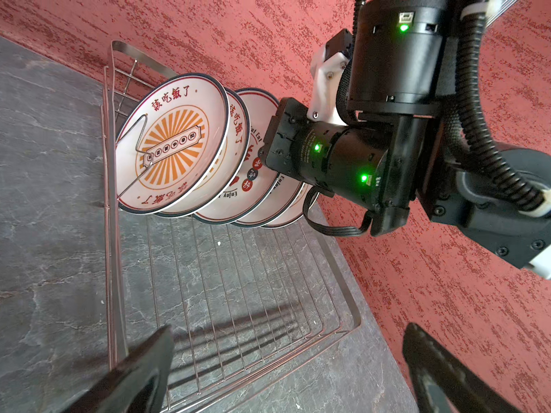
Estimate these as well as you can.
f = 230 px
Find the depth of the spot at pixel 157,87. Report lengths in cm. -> Somewhere near 32.4cm.
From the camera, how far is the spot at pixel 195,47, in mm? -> Somewhere near 433mm.
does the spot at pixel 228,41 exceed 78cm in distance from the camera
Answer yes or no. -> no
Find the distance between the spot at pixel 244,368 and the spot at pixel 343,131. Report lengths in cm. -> Straight line: 28.5cm.
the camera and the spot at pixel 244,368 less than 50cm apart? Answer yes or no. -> yes
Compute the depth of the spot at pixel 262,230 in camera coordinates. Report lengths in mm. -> 492mm or so.
